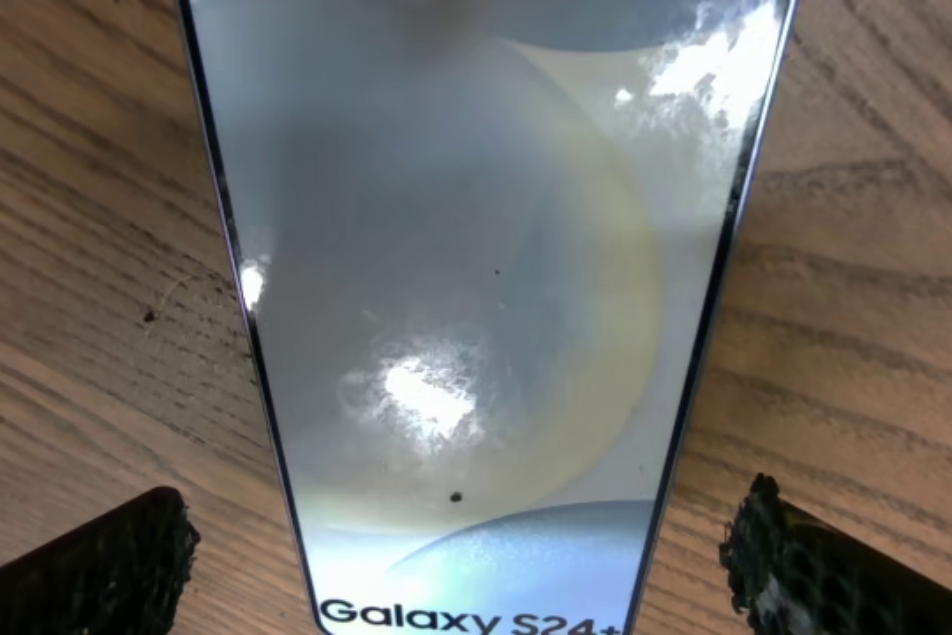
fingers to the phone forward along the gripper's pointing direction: 1.1 centimeters
